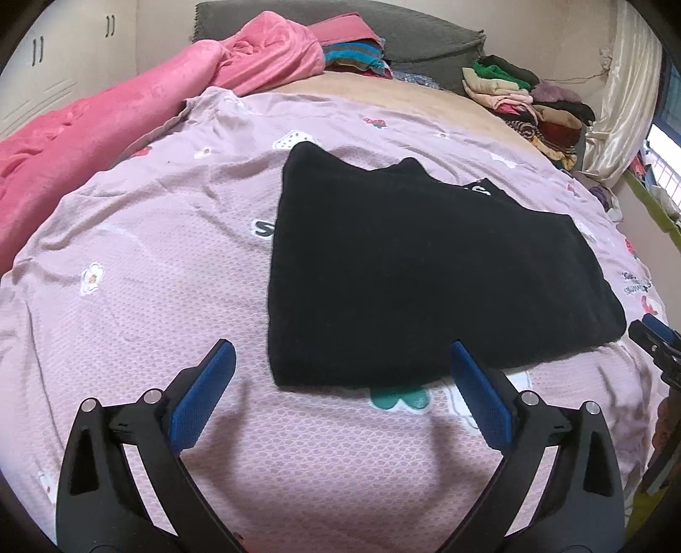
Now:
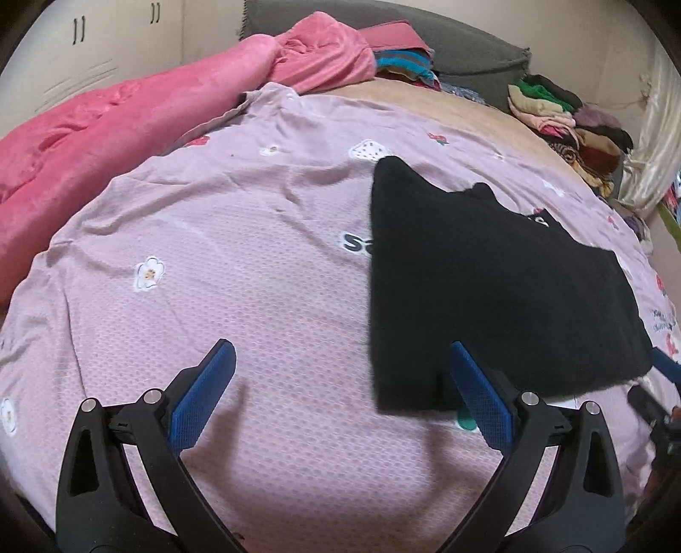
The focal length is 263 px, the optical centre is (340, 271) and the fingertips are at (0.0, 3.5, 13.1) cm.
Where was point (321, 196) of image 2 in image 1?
[238, 189]
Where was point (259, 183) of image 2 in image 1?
[184, 185]
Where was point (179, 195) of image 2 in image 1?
[118, 205]
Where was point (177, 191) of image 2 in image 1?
[116, 201]
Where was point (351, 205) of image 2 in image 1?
[266, 194]
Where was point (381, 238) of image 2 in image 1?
[286, 221]
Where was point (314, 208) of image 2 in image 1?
[230, 201]
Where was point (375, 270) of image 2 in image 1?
[276, 252]
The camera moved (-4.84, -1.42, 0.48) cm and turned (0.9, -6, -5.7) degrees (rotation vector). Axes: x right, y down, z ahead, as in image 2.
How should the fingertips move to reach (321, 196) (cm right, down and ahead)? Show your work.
In image 1: (238, 189)
Lens distortion: too large to triangulate
Depth ≈ 24.1 cm
Right of the camera = (x − centre x) × depth / focal length = (321 − 340) × 24.1 / 263 = -1.7 cm
Down from the camera = (y − centre y) × depth / focal length = (196 − 271) × 24.1 / 263 = -6.9 cm
Offset = (right, down, depth) − fingertips = (-1.7, -6.9, 24.1) − (0.0, 3.5, 13.1) = (-1.7, -10.4, 11.0) cm
Would the fingertips close on that exact spot? no
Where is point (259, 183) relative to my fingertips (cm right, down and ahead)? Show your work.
In image 1: (184, 185)
Lens distortion: too large to triangulate
Depth ≈ 24.1 cm
Right of the camera ≈ -8.0 cm
Down from the camera ≈ -8.7 cm
Offset = (right, down, depth) − fingertips = (-8.0, -8.7, 24.1) − (0.0, 3.5, 13.1) = (-8.0, -12.2, 11.0) cm
Would the fingertips close on that exact spot? no
